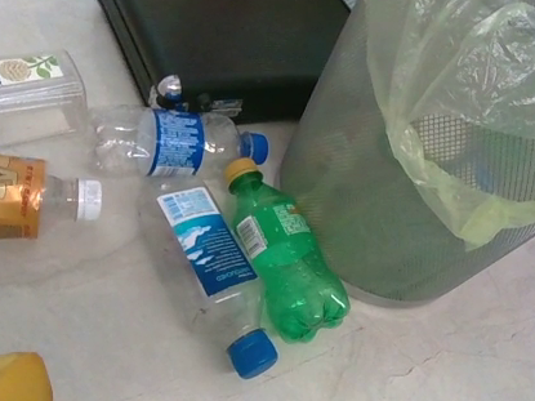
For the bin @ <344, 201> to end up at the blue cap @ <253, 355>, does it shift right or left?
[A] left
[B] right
A
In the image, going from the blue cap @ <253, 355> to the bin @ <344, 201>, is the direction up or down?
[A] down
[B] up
B
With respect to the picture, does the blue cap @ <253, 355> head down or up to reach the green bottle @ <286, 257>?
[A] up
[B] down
A
